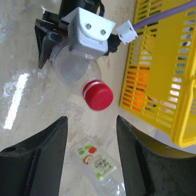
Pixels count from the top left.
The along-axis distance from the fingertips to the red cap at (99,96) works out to 3 cm.
